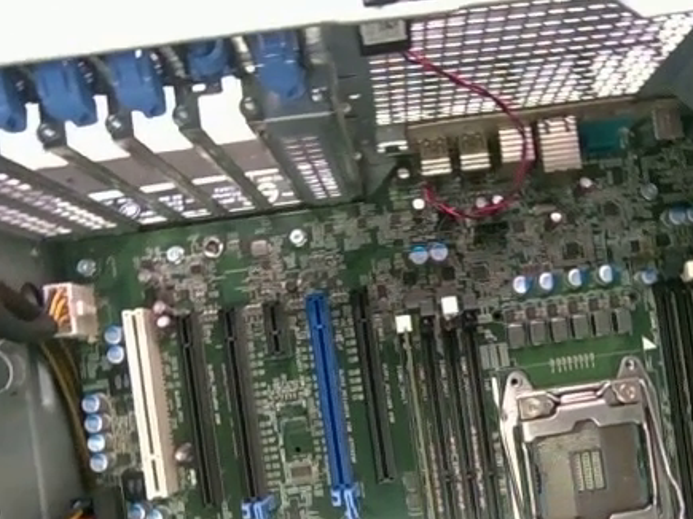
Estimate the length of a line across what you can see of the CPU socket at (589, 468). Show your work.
True span ≈ 7.6 cm
Opposite edges: (512, 478), (668, 459)
Apparent span = √((668 - 512)² + (478 - 459)²) = 157 px
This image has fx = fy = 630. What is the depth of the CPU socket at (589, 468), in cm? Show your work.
Depth = focal length × true span / apparent span = 630 × 7.6 / 157 = 30.5 cm
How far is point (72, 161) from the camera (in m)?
0.204
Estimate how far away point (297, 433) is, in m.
0.298
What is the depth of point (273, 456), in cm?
29.8
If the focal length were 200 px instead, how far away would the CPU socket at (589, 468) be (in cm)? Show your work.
Depth = focal length × true span / apparent span = 200 × 7.6 / 157 = 9.7 cm
